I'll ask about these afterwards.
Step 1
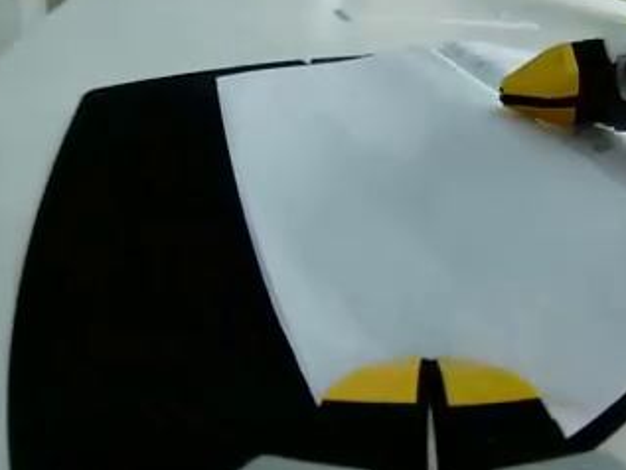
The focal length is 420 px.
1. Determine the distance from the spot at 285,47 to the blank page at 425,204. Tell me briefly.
The distance is about 23.4 centimeters.
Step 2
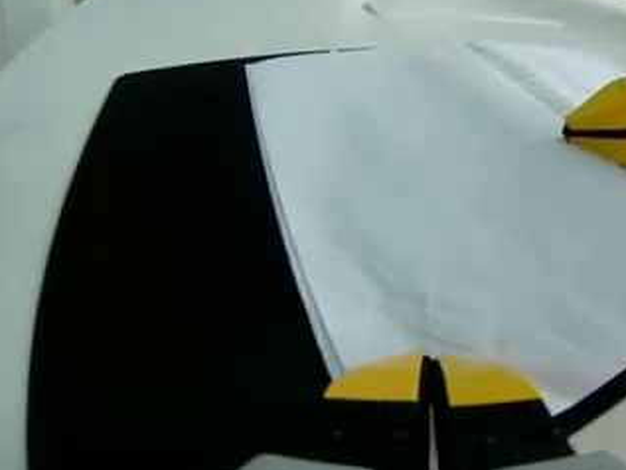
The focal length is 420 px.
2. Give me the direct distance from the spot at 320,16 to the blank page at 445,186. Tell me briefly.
It comes to 31.5 centimeters.
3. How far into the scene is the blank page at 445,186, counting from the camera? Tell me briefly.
Maybe 18.7 centimeters.
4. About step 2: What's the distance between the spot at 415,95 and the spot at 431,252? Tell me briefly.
My estimate is 13.6 centimeters.
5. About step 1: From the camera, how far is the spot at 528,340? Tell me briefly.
The depth is 12.6 centimeters.
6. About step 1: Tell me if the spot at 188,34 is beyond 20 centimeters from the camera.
Yep.
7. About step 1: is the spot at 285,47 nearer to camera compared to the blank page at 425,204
Nope.
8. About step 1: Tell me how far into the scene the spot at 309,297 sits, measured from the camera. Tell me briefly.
Roughly 14.8 centimeters.
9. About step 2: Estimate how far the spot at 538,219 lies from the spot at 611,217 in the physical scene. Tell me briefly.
About 4.0 centimeters apart.
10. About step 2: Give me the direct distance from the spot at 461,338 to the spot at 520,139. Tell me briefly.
The distance is about 13.8 centimeters.
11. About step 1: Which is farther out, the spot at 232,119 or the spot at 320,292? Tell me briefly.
The spot at 232,119 is the farther one.
